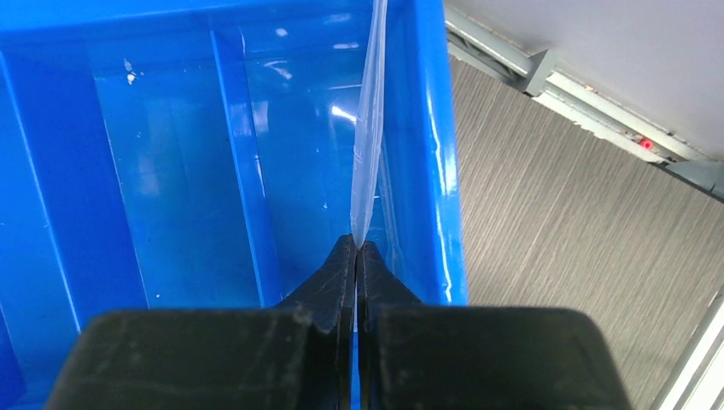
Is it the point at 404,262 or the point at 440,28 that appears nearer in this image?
the point at 440,28

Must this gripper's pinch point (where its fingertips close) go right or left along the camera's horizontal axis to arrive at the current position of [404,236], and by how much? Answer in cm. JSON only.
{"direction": "right", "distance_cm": 2.6}

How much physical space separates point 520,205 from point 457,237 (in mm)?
113

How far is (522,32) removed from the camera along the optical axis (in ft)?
0.795

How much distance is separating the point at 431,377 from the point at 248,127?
190 mm

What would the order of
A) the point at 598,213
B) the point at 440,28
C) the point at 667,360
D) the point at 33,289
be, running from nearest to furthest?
the point at 440,28 → the point at 33,289 → the point at 598,213 → the point at 667,360

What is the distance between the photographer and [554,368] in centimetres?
3.1

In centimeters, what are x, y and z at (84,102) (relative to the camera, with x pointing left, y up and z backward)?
(14.7, 5.4, -19.2)

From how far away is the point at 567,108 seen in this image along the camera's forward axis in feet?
0.913

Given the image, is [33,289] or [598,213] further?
[598,213]

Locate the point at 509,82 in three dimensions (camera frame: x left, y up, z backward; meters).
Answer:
(-0.105, 0.090, -0.266)

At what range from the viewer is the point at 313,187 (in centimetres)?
22.5

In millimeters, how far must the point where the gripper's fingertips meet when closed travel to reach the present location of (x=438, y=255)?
36

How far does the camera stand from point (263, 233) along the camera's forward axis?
0.202m

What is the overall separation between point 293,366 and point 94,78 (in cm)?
23.6

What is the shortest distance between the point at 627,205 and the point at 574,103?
8.4 cm

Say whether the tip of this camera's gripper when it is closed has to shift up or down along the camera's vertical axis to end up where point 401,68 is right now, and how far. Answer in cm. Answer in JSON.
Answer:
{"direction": "up", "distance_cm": 7.8}

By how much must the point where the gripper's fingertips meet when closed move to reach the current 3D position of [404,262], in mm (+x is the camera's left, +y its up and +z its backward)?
(-27, -17, -73)

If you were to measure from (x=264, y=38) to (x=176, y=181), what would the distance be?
0.329ft

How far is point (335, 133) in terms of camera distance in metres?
0.221

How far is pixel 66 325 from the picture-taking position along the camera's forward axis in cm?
22.4

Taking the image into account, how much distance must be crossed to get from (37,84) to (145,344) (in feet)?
0.627

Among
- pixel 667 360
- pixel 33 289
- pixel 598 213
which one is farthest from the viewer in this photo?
pixel 667 360

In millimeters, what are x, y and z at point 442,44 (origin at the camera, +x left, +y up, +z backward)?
(-30, 62, -142)

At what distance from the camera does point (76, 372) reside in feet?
0.101

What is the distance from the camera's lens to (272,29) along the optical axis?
166mm
